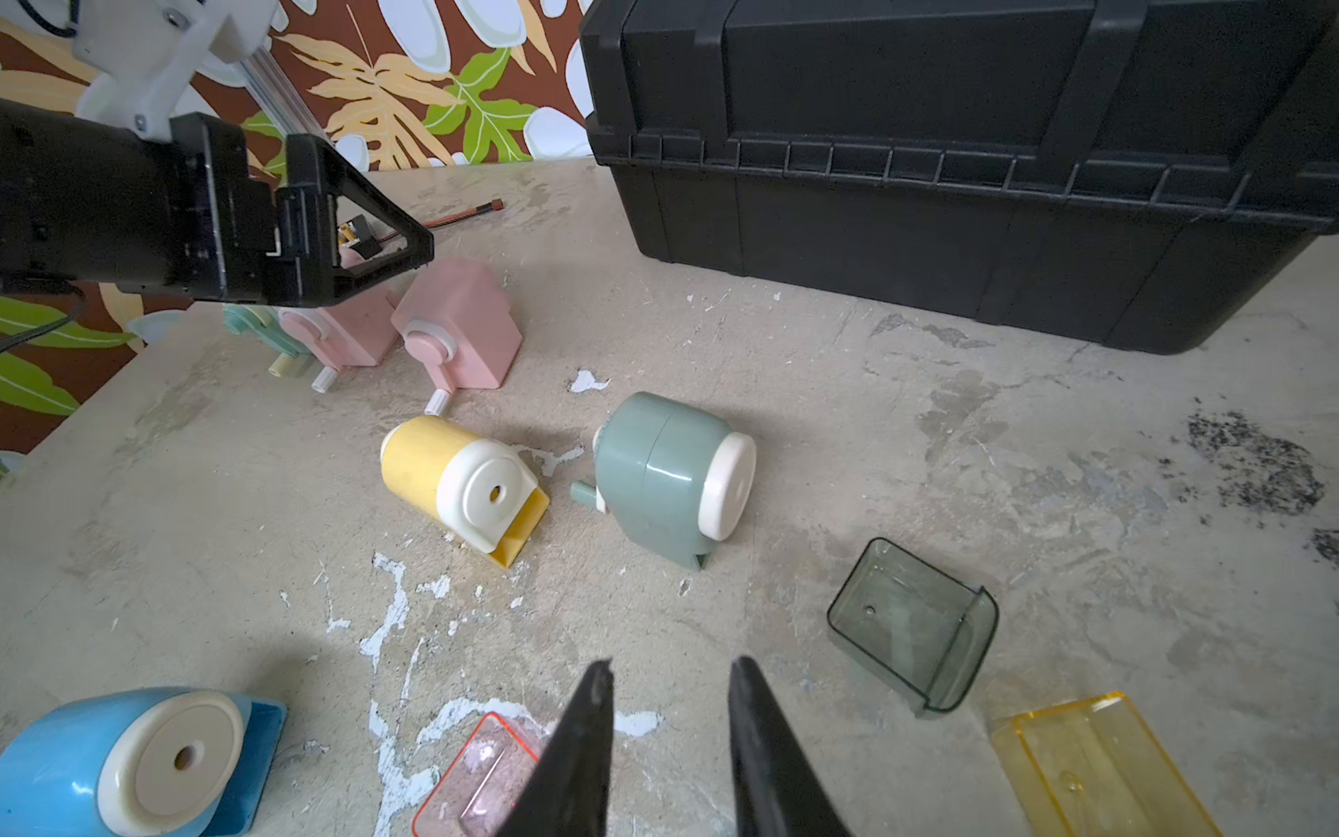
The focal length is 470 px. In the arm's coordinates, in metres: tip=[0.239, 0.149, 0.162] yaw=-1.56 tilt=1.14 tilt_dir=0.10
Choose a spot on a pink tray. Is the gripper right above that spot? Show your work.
Pink tray: pixel (478, 775)
Going straight down, the gripper lands at: (738, 759)
Error right in the picture ≈ -0.128 m
Error up in the picture ≈ -0.006 m
Picture right, in the arm's axes = (cos(yaw), sin(yaw)) = (cos(-1.56), sin(-1.56)) = (0.011, -1.000)
Picture up, in the arm's axes = (-sin(yaw), cos(yaw)) = (1.000, 0.011)
Move = error right × picture right + error up × picture up = -0.128 × (0.011, -1.000) + (-0.006) × (1.000, 0.011) = (-0.007, 0.128) m
Goal = tip + move = (0.239, 0.149) + (-0.007, 0.128) = (0.232, 0.277) m
Distance to move = √((-0.007)² + 0.128²) = 0.128 m
Lined up (within 0.02 m)? 0.128 ≥ 0.02, so no
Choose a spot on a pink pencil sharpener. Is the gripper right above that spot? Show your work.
Pink pencil sharpener: pixel (465, 324)
Going straight down, the gripper lands at: (738, 759)
Error right in the picture ≈ -0.165 m
Error up in the picture ≈ 0.235 m
Picture right, in the arm's axes = (cos(yaw), sin(yaw)) = (cos(-1.56), sin(-1.56)) = (0.011, -1.000)
Picture up, in the arm's axes = (-sin(yaw), cos(yaw)) = (1.000, 0.011)
Move = error right × picture right + error up × picture up = -0.165 × (0.011, -1.000) + 0.235 × (1.000, 0.011) = (0.233, 0.168) m
Goal = tip + move = (0.239, 0.149) + (0.233, 0.168) = (0.472, 0.317) m
Distance to move = √(0.233² + 0.168²) = 0.287 m
Lined up (within 0.02 m)? 0.287 ≥ 0.02, so no
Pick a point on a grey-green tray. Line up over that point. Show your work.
Grey-green tray: pixel (913, 628)
Going straight down, the gripper lands at: (738, 759)
Error right in the picture ≈ 0.090 m
Error up in the picture ≈ 0.048 m
Picture right, in the arm's axes = (cos(yaw), sin(yaw)) = (cos(-1.56), sin(-1.56)) = (0.011, -1.000)
Picture up, in the arm's axes = (-sin(yaw), cos(yaw)) = (1.000, 0.011)
Move = error right × picture right + error up × picture up = 0.090 × (0.011, -1.000) + 0.048 × (1.000, 0.011) = (0.049, -0.089) m
Goal = tip + move = (0.239, 0.149) + (0.049, -0.089) = (0.288, 0.060) m
Distance to move = √(0.049² + (-0.089)²) = 0.102 m
Lined up before moving (within 0.02 m)? 0.102 ≥ 0.02, so no
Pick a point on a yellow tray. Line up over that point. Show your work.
Yellow tray: pixel (1100, 769)
Going straight down, the gripper lands at: (738, 759)
Error right in the picture ≈ 0.145 m
Error up in the picture ≈ -0.006 m
Picture right, in the arm's axes = (cos(yaw), sin(yaw)) = (cos(-1.56), sin(-1.56)) = (0.011, -1.000)
Picture up, in the arm's axes = (-sin(yaw), cos(yaw)) = (1.000, 0.011)
Move = error right × picture right + error up × picture up = 0.145 × (0.011, -1.000) + (-0.006) × (1.000, 0.011) = (-0.004, -0.145) m
Goal = tip + move = (0.239, 0.149) + (-0.004, -0.145) = (0.235, 0.004) m
Distance to move = √((-0.004)² + (-0.145)²) = 0.145 m
Lined up before moving (within 0.02 m)? 0.145 ≥ 0.02, so no
